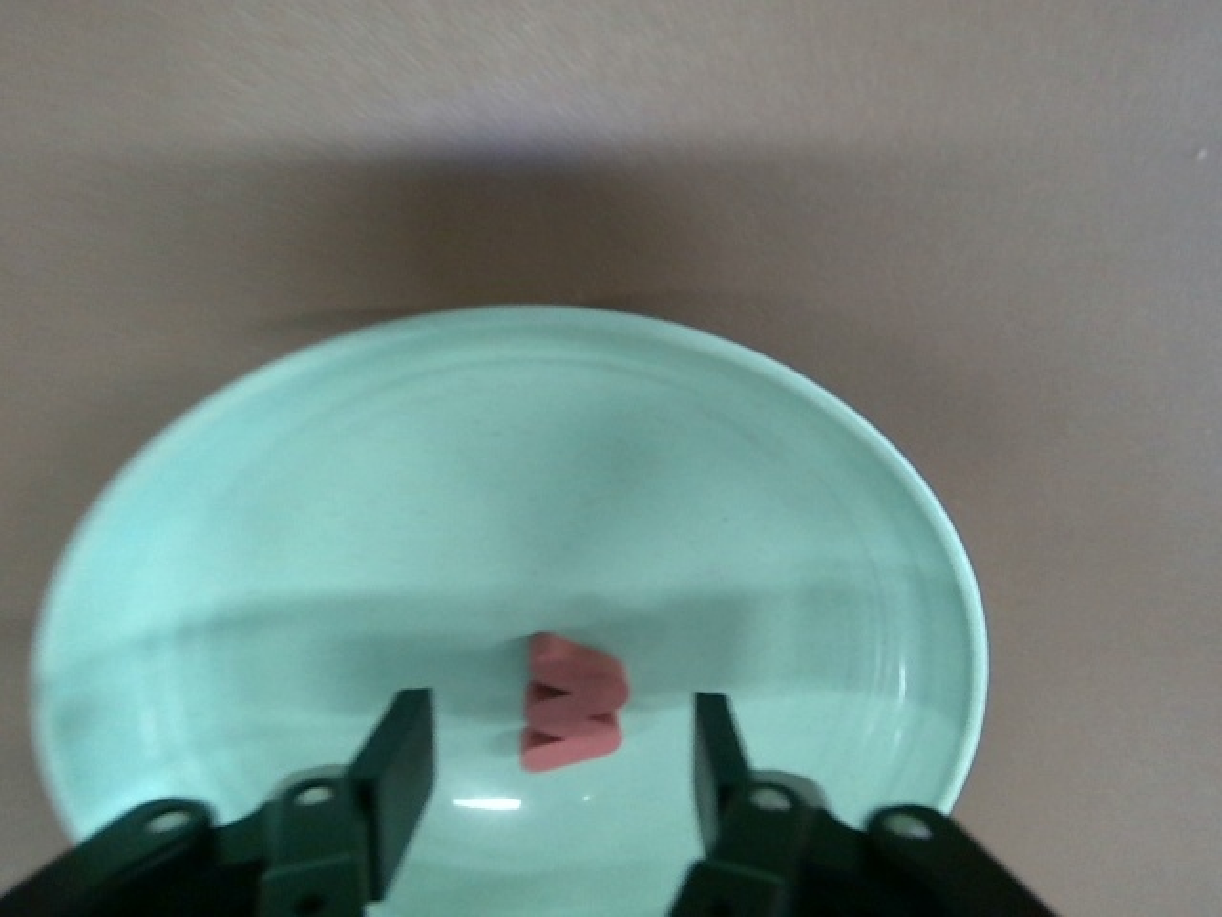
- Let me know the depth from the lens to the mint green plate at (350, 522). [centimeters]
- 16 cm or so.
